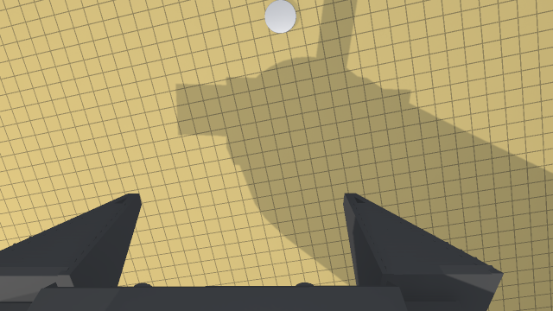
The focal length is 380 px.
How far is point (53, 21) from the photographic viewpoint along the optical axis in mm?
255

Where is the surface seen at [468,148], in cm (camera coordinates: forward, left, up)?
(25.2, -12.7, 0.5)

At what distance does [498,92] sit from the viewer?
0.242 meters

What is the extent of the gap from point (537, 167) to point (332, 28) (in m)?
0.163

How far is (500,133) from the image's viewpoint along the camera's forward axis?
24.8 centimetres

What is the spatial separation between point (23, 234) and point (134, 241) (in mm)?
89

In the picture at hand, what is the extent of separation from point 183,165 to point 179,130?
0.99 inches

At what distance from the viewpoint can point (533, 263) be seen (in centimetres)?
26.7

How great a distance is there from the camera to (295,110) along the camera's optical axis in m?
0.256

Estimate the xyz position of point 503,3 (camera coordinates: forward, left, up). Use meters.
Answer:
(0.230, -0.137, 0.091)

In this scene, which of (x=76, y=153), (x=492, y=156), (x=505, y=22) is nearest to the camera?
(x=505, y=22)

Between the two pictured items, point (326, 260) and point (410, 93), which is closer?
point (410, 93)

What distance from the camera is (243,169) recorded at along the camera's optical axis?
0.269 m

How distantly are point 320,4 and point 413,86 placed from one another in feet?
0.260

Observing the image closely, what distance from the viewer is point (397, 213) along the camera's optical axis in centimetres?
26.7

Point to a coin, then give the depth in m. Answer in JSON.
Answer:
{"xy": [280, 16], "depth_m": 0.240}

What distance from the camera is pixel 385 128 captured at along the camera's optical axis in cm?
25.3

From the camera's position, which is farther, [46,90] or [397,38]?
[46,90]
